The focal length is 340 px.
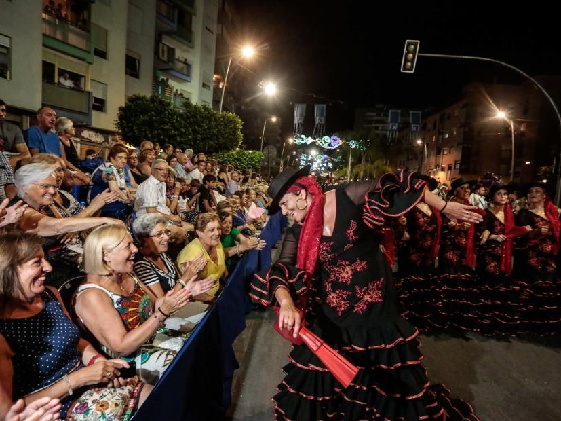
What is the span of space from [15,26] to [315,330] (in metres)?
20.5

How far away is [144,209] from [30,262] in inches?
145

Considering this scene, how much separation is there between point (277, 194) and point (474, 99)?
177ft

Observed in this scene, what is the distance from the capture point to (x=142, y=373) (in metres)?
2.81

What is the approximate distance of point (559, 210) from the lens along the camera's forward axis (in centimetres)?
561

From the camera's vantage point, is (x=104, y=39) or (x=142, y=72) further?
(x=142, y=72)

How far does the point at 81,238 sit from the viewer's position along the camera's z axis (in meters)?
3.89

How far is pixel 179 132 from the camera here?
20163mm

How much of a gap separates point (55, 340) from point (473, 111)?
54.8 metres

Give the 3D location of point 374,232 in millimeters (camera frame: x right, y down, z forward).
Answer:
(767, 180, 2728)

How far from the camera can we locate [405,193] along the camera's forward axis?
8.36 feet

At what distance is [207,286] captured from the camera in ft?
8.84

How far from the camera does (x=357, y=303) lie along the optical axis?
2.62 m

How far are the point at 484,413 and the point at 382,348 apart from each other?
1.65 meters

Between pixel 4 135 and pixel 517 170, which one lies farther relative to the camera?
pixel 517 170

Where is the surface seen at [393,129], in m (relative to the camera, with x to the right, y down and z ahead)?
(11.14, -8.00, 32.95)

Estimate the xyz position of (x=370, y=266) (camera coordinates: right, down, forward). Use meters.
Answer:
(0.71, 0.44, 2.65)

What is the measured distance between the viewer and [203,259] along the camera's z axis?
387cm

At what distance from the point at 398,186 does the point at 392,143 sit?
227ft

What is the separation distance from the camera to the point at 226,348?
3458mm

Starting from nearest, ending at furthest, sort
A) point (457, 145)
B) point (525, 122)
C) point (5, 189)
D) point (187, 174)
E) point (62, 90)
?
point (5, 189) < point (187, 174) < point (62, 90) < point (525, 122) < point (457, 145)

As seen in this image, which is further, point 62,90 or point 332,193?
point 62,90

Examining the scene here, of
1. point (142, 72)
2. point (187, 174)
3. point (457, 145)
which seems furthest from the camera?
point (457, 145)
